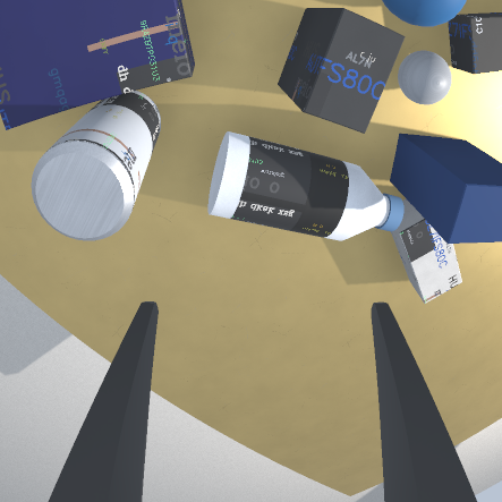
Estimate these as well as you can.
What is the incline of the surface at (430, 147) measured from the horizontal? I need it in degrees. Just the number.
90
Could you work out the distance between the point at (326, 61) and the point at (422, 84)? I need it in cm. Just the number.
10.3
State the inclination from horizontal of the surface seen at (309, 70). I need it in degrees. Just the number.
90
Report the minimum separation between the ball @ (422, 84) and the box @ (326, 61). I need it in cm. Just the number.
4.1
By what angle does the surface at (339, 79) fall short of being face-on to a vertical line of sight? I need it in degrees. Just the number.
0
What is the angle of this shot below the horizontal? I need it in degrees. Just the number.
56
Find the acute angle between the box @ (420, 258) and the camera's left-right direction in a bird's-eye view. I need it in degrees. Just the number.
61
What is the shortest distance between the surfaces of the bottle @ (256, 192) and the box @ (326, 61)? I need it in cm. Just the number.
3.7
